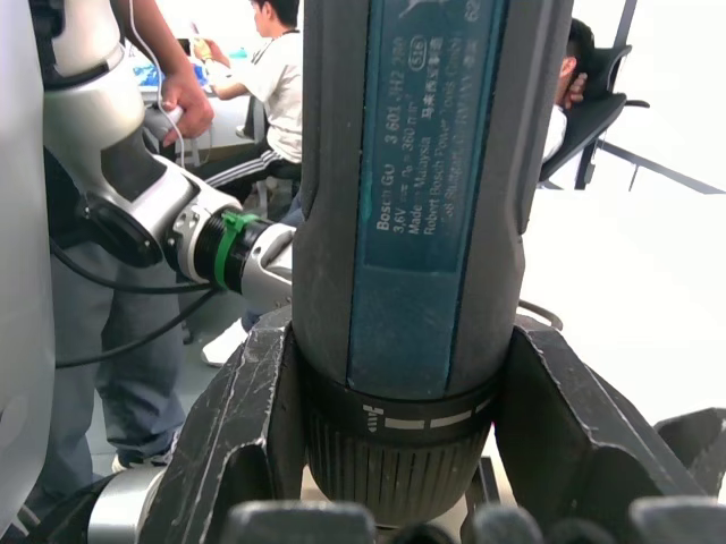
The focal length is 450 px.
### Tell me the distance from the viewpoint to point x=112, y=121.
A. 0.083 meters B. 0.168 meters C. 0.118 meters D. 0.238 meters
D

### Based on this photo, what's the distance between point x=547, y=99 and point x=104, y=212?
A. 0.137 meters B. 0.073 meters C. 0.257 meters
C

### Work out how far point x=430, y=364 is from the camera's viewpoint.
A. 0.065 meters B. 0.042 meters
A

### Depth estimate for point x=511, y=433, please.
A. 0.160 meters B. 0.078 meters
B

